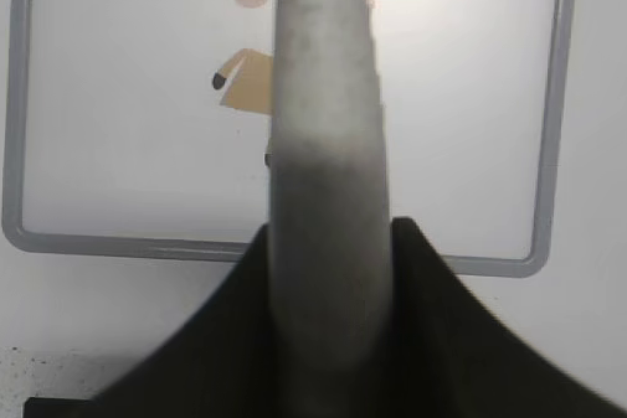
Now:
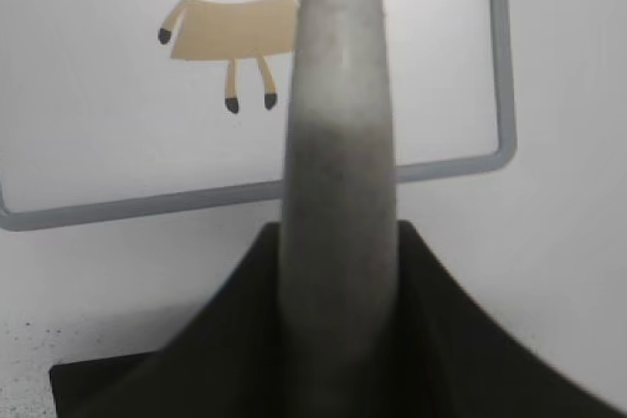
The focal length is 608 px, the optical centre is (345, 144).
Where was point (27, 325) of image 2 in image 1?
[13, 350]
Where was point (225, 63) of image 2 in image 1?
[269, 119]
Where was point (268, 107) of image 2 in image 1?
hidden
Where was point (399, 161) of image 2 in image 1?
hidden
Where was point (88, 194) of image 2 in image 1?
[106, 225]
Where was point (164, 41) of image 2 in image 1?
[217, 87]
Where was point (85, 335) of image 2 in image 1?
[69, 371]
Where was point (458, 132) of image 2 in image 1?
[493, 230]
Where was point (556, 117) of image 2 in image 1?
[594, 232]
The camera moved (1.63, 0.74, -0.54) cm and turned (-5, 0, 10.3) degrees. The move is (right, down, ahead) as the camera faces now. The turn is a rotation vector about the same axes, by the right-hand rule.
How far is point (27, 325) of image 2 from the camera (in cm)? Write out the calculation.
Match in image 1: (13, 350)
Lens distortion: small
With the camera's turn undone = (13, 350) rotated by (5, 0, -10.3) degrees = (59, 346)
Disparity in x = 59 - 27 = 32 px
Pixels from centre = 59 - 345 = -286 px
Depth = (focal length * move right - pixels from centre * move ahead) / disparity = (608 * 1.63 - (-286) * (-0.54)) / 32 = (991.04 - 154.44) / 32 = 836.6 / 32 = 26.1 cm
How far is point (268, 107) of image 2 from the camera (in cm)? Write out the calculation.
Match in image 1: hidden, so can't triangulate
Depth by eye ~ 25.4 cm
